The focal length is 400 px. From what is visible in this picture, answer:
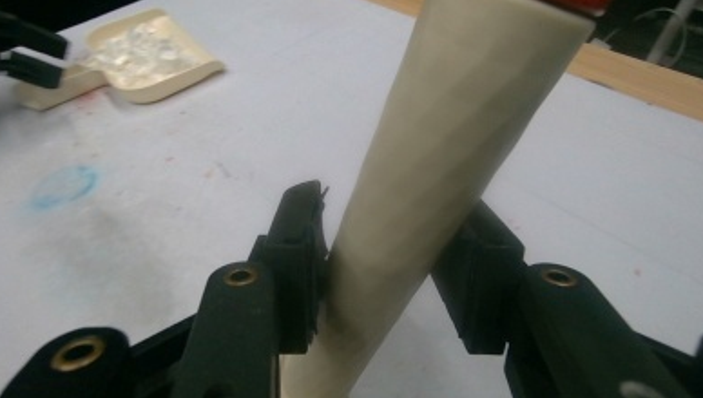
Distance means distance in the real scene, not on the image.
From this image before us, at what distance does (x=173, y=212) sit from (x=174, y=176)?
3.8 cm

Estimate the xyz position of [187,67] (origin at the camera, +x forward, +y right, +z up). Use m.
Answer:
(0.390, -0.164, 0.131)

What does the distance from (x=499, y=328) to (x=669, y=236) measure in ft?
0.791

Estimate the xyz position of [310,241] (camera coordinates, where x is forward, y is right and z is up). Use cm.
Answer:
(8.1, -0.8, -0.9)

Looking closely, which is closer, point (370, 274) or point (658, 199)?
point (370, 274)

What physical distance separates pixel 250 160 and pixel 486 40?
0.931ft

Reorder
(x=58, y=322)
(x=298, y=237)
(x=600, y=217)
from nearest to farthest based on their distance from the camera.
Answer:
(x=298, y=237) < (x=58, y=322) < (x=600, y=217)

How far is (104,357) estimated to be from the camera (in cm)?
5.5

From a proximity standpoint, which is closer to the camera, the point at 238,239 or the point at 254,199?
the point at 238,239

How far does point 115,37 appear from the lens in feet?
1.506

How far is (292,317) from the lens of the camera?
0.259 feet

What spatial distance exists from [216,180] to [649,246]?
0.988 ft

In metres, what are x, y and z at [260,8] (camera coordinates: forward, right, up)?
(0.500, -0.117, 0.244)

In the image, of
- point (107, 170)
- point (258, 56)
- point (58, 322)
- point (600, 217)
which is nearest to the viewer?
point (58, 322)

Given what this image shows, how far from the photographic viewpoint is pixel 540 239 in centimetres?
25.3

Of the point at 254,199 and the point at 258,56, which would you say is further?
the point at 258,56

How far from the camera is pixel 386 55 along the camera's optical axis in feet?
1.337

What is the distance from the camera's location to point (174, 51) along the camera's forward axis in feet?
1.336

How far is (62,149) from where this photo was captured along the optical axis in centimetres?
34.5

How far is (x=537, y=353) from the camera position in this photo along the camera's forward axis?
6.3 centimetres

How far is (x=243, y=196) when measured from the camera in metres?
0.295

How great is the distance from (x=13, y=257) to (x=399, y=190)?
320mm

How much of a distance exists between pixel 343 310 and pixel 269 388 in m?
0.048
